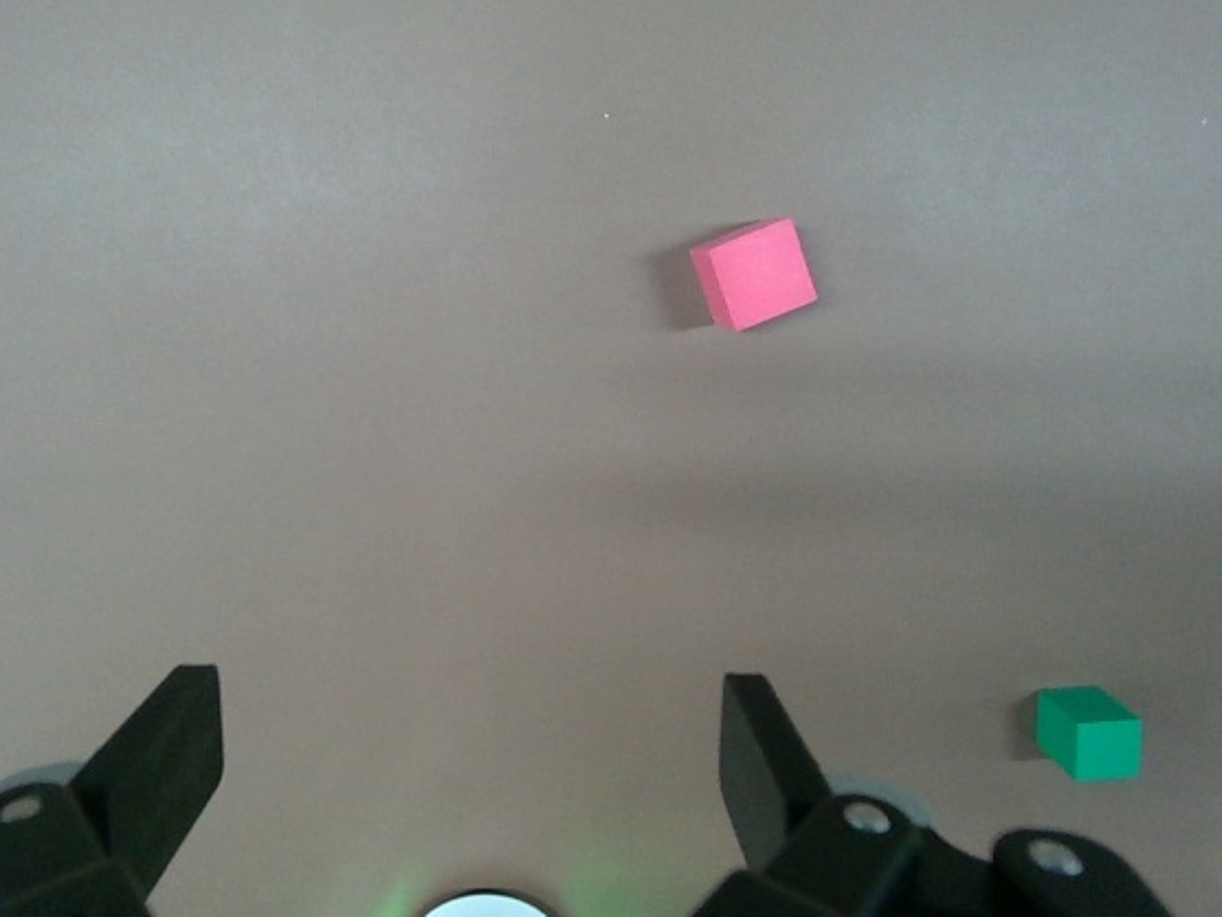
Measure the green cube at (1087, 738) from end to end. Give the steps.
Physical span ≈ 7.2 cm
Edge pixels: (1087, 687), (1087, 781)
Apparent span = 781 - 687 = 94 px
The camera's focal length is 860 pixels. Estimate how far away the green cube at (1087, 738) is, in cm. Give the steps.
Distance = focal length * physical span / apparent span = 860 * 7.2 / 94 = 65.9 cm
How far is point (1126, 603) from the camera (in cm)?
67.8
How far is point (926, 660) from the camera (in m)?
0.685
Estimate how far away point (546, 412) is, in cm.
64.5
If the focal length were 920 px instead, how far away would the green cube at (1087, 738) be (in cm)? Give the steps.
Distance = focal length * physical span / apparent span = 920 * 7.2 / 94 = 70.5 cm
